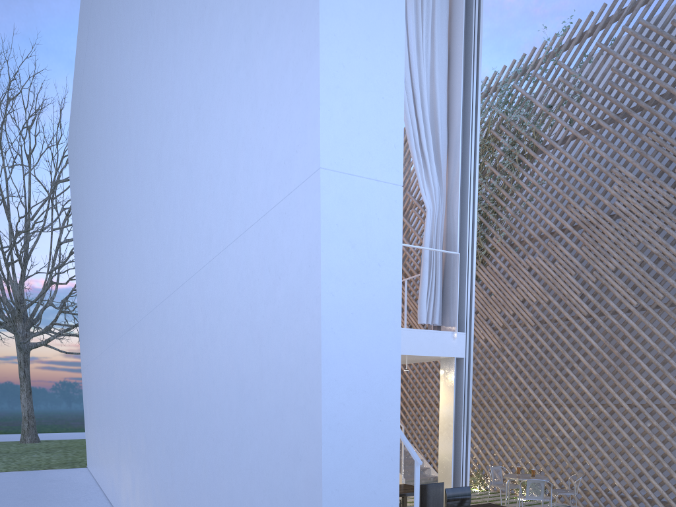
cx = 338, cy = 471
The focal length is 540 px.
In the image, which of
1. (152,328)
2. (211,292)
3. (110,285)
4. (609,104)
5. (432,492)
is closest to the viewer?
(211,292)

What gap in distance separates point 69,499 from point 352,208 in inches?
200

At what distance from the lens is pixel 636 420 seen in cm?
442

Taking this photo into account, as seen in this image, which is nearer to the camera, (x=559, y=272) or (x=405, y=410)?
(x=559, y=272)

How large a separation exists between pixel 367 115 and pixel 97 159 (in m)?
4.18

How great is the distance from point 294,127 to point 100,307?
4.31 m

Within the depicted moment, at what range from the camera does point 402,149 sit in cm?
111

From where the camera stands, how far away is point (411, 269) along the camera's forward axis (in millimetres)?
6428

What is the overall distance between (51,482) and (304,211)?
250 inches

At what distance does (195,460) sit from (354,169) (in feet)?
4.16

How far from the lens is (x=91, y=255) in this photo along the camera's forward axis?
5252mm

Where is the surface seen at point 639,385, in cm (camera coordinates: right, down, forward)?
(246, -70, 443)

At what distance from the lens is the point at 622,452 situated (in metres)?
4.59

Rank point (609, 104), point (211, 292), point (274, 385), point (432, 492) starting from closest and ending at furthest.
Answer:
point (274, 385), point (211, 292), point (432, 492), point (609, 104)

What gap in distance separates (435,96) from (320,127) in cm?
303

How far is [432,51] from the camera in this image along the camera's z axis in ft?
11.3

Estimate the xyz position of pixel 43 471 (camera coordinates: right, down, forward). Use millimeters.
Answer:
(-4088, -12, 7532)

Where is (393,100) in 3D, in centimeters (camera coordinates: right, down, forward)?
(11, -75, 109)

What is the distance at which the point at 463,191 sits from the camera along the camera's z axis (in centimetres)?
355

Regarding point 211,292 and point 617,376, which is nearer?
point 211,292

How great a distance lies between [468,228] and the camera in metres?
3.54

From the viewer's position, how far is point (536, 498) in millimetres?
4084

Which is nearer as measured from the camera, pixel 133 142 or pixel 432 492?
pixel 133 142
